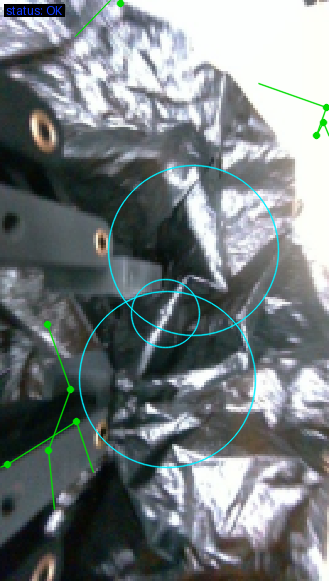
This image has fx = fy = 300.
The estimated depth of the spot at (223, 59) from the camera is 351 mm.
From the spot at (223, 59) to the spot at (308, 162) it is 159 mm.
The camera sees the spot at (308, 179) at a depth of 339 mm.
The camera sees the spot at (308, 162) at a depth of 341 mm.
